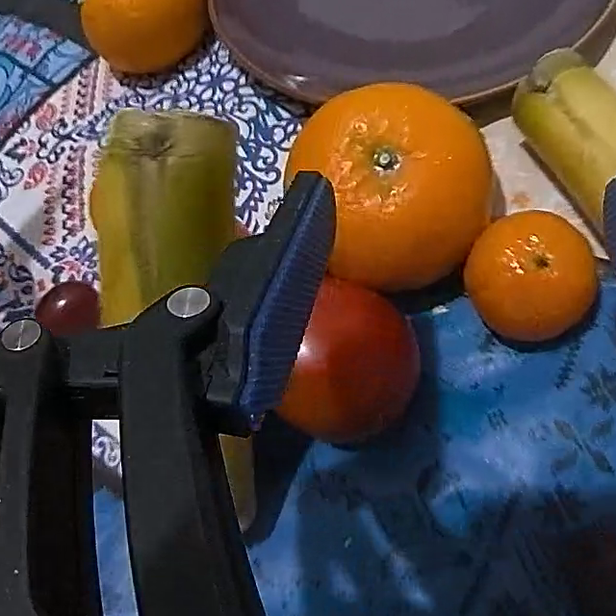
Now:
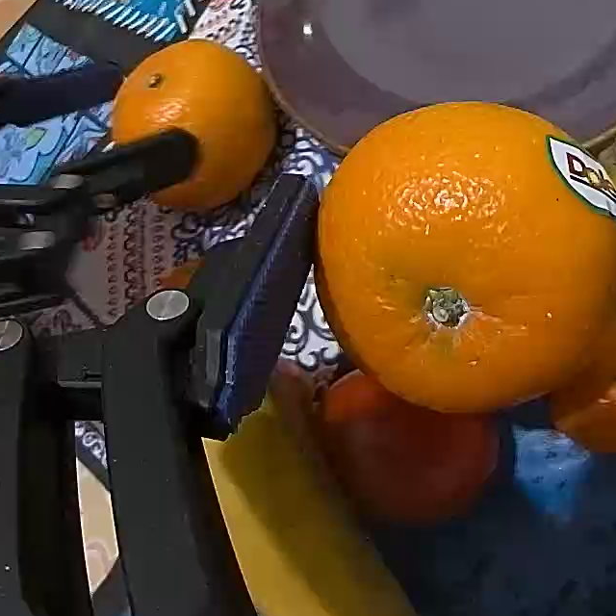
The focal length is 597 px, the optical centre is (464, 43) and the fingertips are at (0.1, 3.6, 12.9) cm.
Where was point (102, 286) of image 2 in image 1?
[39, 217]
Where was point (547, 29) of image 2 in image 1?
out of view
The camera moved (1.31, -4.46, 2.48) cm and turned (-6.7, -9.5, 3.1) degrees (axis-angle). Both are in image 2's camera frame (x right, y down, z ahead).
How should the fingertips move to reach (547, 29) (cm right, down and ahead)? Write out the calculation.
Match in image 1: out of view, so can't triangulate
Depth by eye: about 22.7 cm
Right of the camera = (x - centre x) * depth / focal length = (547 - 464) * 22.7 / 597 = 3.2 cm
Down from the camera = (y - centre y) * depth / focal length = (29 - 43) * 22.7 / 597 = -0.5 cm
From the fingertips = (right, down, depth) - fingertips = (3.2, -0.5, 22.7) - (0.1, 3.6, 12.9) = (3.1, -4.1, 9.8) cm
Would closing now pinch that exact spot? no
